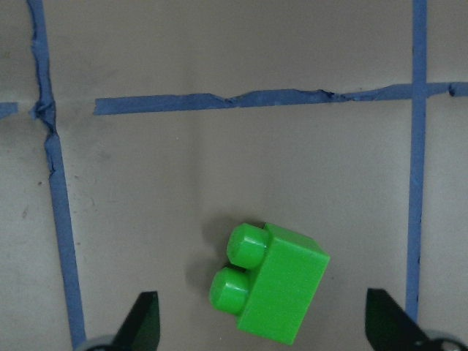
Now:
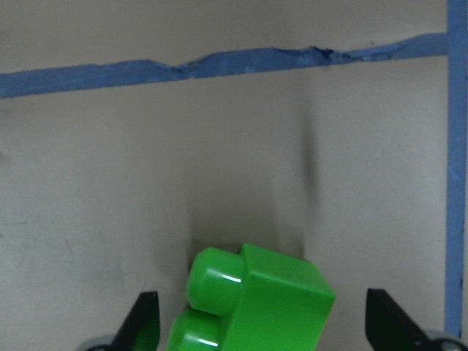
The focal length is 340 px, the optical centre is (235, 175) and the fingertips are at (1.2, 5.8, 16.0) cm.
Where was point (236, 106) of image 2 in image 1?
[266, 127]
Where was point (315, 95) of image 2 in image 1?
[320, 122]
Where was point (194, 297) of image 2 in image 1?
[233, 255]
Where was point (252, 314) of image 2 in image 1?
[273, 269]
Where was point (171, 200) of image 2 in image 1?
[217, 189]
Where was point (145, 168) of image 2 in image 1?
[201, 167]
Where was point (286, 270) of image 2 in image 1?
[297, 241]
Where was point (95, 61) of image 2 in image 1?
[173, 93]
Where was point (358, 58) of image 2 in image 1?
[351, 99]
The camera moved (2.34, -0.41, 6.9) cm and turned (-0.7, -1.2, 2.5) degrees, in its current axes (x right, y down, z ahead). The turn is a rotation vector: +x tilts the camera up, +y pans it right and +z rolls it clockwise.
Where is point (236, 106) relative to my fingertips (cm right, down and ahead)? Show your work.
Match in image 1: (266, 127)
Lens distortion: small
Without the rotation = (266, 127) rotated by (0.7, 1.2, -2.5) degrees = (271, 121)
Parallax in x = 271 − 236 = 35 px
Pixels from centre = 271 − 235 = 36 px
Depth = (focal length × move right − pixels from centre × move ahead) ÷ parallax = (340 × 2.34 − 36 × 6.9) ÷ 35 = (795.6 − 248.4) ÷ 35 = 547.2 ÷ 35 = 15.6 cm
Right of the camera = (x − centre x) × depth ÷ focal length = (236 − 235) × 15.6 ÷ 340 = 0.0 cm
Down from the camera = (y − centre y) × depth ÷ focal length = (106 − 175) × 15.6 ÷ 340 = -3.2 cm
From the fingertips = (right, down, depth) − fingertips = (0.0, -3.2, 15.6) − (1.2, 5.8, 16.0) = (-1.2, -9.0, -0.4) cm
Would closing now pinch that exact spot? no
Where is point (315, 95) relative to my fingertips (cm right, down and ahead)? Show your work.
Match in image 1: (320, 122)
Lens distortion: small
Without the rotation = (320, 122) rotated by (0.7, 1.2, -2.5) degrees = (325, 114)
Parallax in y = 114 − 95 = 19 px
Pixels from centre = 114 − 175 = -61 px
Depth = (focal length × move down − pixels from centre × move ahead) ÷ parallax = (340 × (-0.41) − (-61) × 6.9) ÷ 19 = (-139.4 − (-420.9)) ÷ 19 = 281.5 ÷ 19 = 14.8 cm
Right of the camera = (x − centre x) × depth ÷ focal length = (315 − 235) × 14.8 ÷ 340 = 3.5 cm
Down from the camera = (y − centre y) × depth ÷ focal length = (95 − 175) × 14.8 ÷ 340 = -3.5 cm
From the fingertips = (right, down, depth) − fingertips = (3.5, -3.5, 14.8) − (1.2, 5.8, 16.0) = (2.3, -9.3, -1.2) cm
Would closing now pinch that exact spot? no
